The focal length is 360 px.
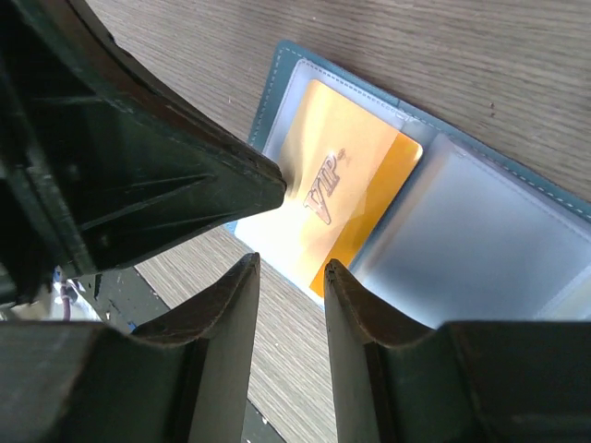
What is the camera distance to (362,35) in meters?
0.146

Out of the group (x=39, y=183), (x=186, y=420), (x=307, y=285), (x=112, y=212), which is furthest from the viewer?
(x=307, y=285)

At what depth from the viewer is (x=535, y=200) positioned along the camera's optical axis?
0.109 meters

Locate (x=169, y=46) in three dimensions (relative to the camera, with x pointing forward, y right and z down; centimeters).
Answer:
(23.1, -8.2, -11.3)

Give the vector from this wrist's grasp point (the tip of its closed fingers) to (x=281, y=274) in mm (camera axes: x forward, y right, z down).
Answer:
(48, -6, 11)

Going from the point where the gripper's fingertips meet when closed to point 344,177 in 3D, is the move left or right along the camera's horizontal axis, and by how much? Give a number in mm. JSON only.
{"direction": "right", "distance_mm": 22}

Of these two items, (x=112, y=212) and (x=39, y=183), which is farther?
(x=112, y=212)

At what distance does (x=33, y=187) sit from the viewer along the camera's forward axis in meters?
0.094

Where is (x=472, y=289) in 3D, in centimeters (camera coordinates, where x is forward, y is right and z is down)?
(12.2, 6.0, 2.3)

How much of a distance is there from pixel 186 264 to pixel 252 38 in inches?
6.23

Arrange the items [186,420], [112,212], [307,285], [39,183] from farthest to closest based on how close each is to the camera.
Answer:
[307,285] > [112,212] > [39,183] > [186,420]

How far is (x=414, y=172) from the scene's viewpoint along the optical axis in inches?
5.12

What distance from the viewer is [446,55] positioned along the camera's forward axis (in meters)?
0.127

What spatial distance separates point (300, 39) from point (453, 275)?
4.82 inches

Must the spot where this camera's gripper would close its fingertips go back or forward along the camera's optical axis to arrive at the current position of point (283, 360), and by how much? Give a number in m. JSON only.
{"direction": "forward", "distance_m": 0.061}

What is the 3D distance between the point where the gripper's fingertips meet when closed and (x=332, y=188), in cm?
3.7

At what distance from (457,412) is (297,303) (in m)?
0.163

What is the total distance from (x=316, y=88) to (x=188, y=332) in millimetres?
113

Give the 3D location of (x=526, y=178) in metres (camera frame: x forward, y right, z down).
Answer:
(0.114, 0.073, -0.014)

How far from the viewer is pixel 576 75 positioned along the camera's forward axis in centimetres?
10.5

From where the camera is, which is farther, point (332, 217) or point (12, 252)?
point (332, 217)

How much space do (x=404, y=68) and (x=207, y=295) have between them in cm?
10.9

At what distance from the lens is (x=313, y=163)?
6.19 inches

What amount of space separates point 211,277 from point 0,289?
150mm

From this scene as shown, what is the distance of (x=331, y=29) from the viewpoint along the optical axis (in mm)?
155

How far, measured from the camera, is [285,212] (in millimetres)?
175

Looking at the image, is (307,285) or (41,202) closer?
(41,202)
